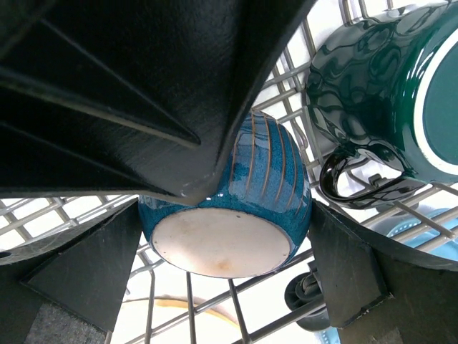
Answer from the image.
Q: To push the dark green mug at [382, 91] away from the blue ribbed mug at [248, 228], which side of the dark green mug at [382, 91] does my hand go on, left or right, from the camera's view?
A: left
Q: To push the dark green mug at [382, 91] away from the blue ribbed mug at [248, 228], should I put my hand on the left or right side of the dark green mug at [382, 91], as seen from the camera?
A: left
